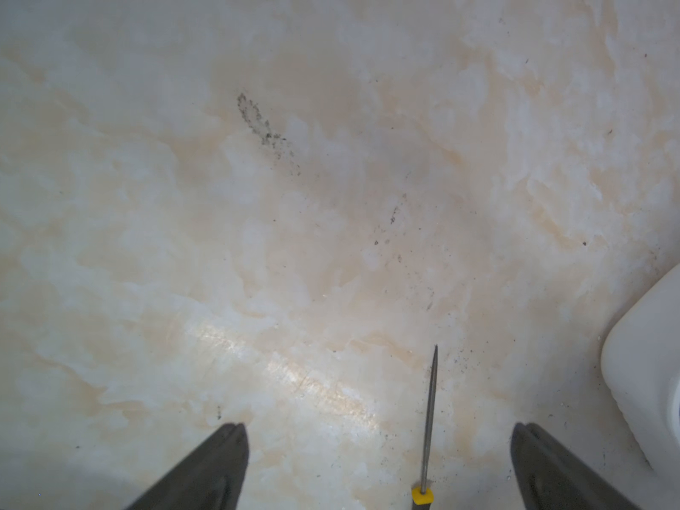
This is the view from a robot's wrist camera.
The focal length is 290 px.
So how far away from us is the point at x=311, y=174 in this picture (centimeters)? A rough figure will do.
18 cm or so.

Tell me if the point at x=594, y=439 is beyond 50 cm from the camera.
Nope.

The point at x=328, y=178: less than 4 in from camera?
Nope.

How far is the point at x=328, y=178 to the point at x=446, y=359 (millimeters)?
Roughly 151 mm.

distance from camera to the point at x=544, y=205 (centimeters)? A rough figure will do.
It's about 20 cm away.

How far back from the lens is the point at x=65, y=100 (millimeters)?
That's 159 mm.

